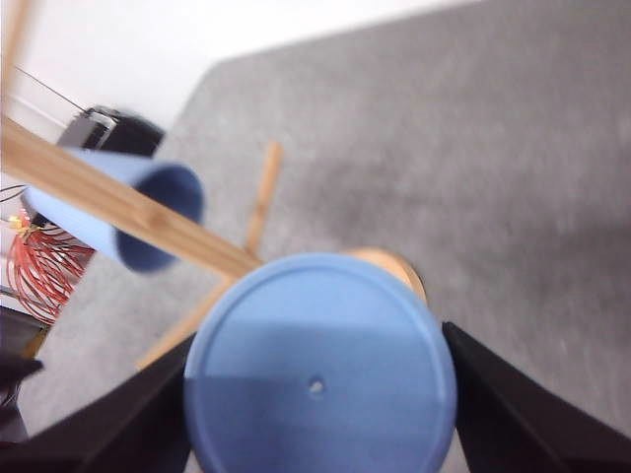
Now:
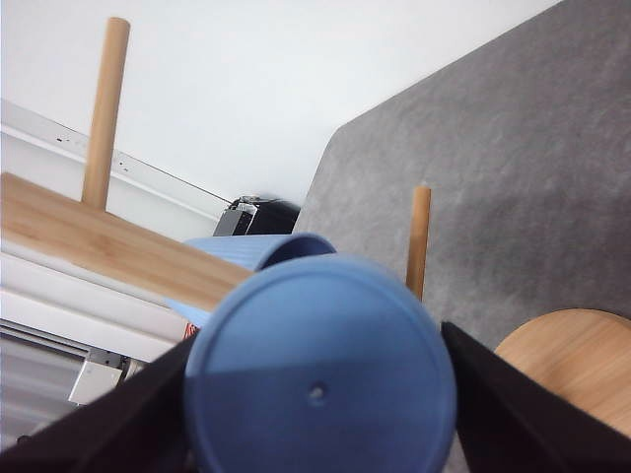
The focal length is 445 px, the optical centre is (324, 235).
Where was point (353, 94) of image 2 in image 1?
[237, 32]
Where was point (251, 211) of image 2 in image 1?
[107, 124]
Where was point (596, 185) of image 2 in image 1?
[407, 165]
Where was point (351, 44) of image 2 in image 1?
out of view
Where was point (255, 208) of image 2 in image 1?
[112, 122]
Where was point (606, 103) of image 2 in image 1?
[428, 105]
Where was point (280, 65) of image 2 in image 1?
out of view
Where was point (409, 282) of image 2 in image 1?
[257, 210]
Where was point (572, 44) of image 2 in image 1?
[419, 50]
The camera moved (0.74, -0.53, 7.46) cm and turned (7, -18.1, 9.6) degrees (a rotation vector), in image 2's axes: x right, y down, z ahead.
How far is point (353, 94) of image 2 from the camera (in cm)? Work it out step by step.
Match in image 1: (237, 32)
Lens distortion: small
With the camera's turn undone = (237, 32) rotated by (-7, 18.1, -9.6) degrees = (353, 103)
Shift in y = 103 - 94 = 9 px, too small to triangulate
Depth by eye ~ 81.9 cm
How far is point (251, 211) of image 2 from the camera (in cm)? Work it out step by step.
Match in image 1: (107, 124)
Lens distortion: small
With the camera's turn undone = (107, 124) rotated by (-7, 18.1, -9.6) degrees = (255, 211)
Shift in x = 255 - 251 = 4 px, too small to triangulate
Depth by eye ~ 181.6 cm
